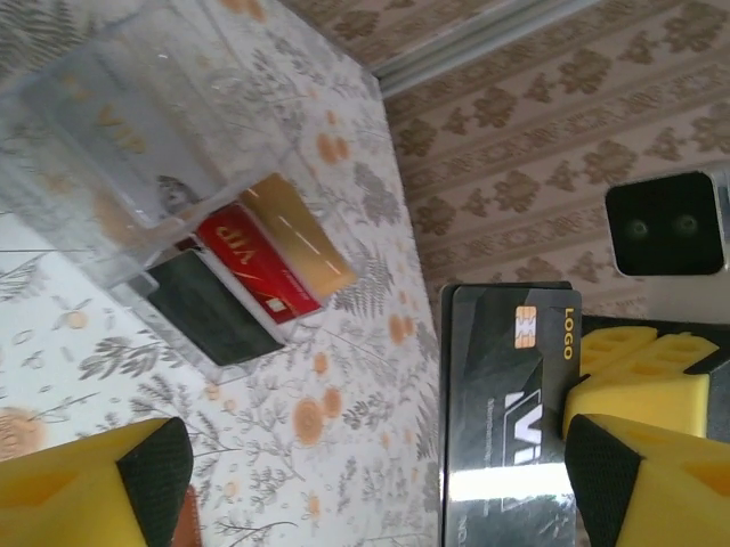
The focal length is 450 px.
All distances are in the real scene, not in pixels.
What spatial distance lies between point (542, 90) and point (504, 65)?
0.08m

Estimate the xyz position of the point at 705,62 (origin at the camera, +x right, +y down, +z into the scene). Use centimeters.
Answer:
(44.3, -27.9, 57.9)

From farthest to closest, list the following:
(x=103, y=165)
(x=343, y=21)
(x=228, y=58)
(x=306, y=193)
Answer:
(x=343, y=21)
(x=306, y=193)
(x=228, y=58)
(x=103, y=165)

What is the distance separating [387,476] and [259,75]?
43.4cm

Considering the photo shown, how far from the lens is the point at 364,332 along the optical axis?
50.1 centimetres

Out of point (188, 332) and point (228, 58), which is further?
point (228, 58)

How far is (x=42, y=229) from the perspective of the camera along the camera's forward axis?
0.23 meters

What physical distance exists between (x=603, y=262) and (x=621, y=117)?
0.21 meters

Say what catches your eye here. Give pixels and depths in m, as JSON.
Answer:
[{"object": "dark grey credit card", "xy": [502, 411], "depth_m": 0.115}]

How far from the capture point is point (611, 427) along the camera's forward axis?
80 millimetres

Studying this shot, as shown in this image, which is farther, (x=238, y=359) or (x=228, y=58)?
(x=228, y=58)

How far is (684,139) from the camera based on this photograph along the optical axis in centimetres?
59.1

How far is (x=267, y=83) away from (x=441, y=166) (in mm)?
383

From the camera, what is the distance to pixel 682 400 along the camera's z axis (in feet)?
0.39

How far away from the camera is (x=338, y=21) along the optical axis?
620 millimetres

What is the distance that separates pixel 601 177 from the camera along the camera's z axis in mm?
638

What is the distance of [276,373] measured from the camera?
0.36 metres

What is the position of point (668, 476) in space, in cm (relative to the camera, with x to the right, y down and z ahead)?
(4.3, 2.9, 6.4)
